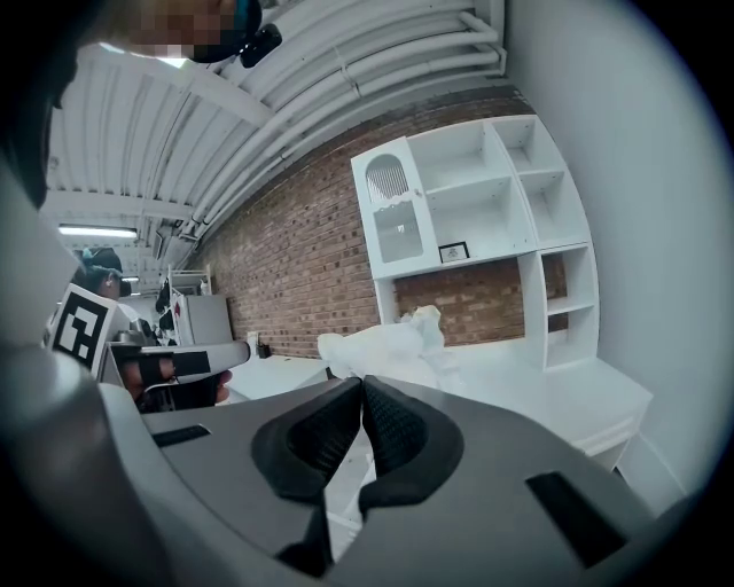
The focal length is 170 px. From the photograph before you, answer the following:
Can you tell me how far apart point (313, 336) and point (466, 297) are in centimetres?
112.4

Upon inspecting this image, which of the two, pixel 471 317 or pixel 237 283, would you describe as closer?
pixel 471 317

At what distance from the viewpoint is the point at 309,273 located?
51.80 inches

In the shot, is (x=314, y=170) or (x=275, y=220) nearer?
(x=314, y=170)

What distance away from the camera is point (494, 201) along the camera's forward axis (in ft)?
2.35

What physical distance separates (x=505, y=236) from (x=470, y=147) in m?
0.52

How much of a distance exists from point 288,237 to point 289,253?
0.473 ft

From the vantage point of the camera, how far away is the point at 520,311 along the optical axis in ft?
2.50

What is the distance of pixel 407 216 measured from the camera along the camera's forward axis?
0.69m

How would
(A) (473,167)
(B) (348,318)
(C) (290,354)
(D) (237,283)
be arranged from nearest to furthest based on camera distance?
(A) (473,167)
(B) (348,318)
(C) (290,354)
(D) (237,283)

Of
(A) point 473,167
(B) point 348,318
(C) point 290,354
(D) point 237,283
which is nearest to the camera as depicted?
(A) point 473,167

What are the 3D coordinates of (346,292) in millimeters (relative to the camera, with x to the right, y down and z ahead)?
(-127, 31, 1190)

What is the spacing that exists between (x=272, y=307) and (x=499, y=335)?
1.78m

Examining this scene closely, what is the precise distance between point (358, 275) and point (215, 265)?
2.37 metres

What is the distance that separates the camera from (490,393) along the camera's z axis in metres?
0.51

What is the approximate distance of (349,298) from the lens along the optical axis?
1.18 meters

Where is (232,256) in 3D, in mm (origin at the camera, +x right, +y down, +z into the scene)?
(-1645, -400, 1817)

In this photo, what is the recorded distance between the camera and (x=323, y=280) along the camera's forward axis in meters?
1.26

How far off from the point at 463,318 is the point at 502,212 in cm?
60.5

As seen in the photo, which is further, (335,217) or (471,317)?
(335,217)

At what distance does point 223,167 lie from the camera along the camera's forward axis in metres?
1.41

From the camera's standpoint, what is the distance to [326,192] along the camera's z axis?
48.16 inches

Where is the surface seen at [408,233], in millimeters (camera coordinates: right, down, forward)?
(183, -231, 694)
